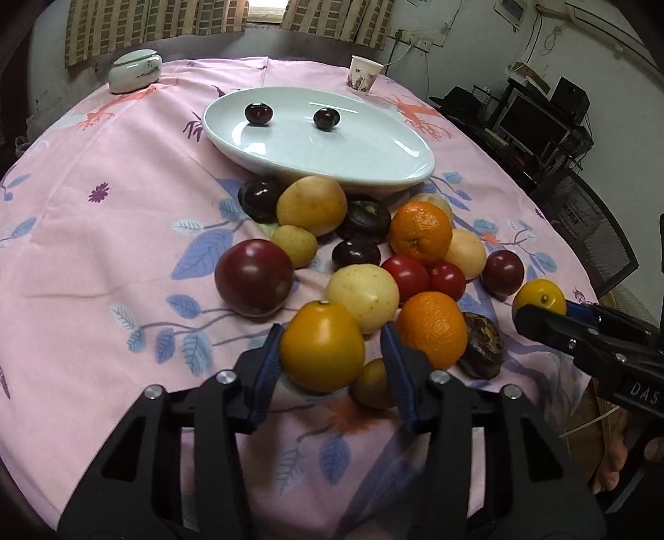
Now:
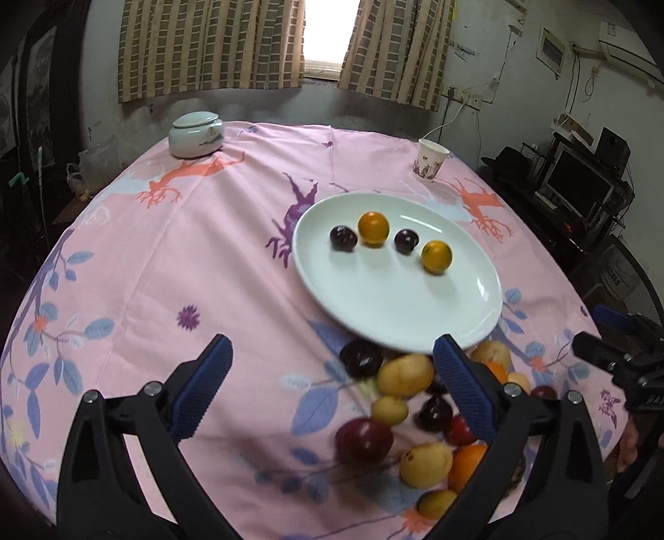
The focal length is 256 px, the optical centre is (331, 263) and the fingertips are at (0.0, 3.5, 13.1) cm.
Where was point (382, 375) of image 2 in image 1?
[280, 200]
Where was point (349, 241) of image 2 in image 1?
[264, 114]
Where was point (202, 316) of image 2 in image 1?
[111, 188]
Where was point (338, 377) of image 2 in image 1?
[234, 215]
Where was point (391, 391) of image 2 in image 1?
[292, 220]
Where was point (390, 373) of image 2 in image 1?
[288, 194]
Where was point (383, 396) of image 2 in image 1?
[282, 225]
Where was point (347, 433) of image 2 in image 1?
[227, 258]
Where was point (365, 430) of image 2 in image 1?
[249, 251]
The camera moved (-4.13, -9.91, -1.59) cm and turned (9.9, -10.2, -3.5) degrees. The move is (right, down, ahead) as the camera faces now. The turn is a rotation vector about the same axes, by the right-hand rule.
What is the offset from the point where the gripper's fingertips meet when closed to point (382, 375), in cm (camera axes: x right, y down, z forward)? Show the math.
Match in image 1: (280, 200)
Lens distortion: too large to triangulate
Depth by eye ≈ 18.0 cm
Right of the camera ≈ 3.9 cm
Down from the camera ≈ 8.5 cm
From the fingertips = (right, down, depth) - fingertips = (3.9, 8.5, 18.0) - (0.0, 3.5, 13.1) = (3.9, 5.0, 4.9) cm
Between the fingers? no
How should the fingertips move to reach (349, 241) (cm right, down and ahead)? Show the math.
Match in image 1: (264, 114)
Lens distortion: too large to triangulate
Depth by eye ≈ 29.3 cm
Right of the camera = (x - centre x) * depth / focal length = (349 - 331) * 29.3 / 256 = 2.1 cm
Down from the camera = (y - centre y) * depth / focal length = (241 - 263) * 29.3 / 256 = -2.5 cm
From the fingertips = (right, down, depth) - fingertips = (2.1, -2.5, 29.3) - (0.0, 3.5, 13.1) = (2.1, -6.0, 16.2) cm
Between the fingers? no
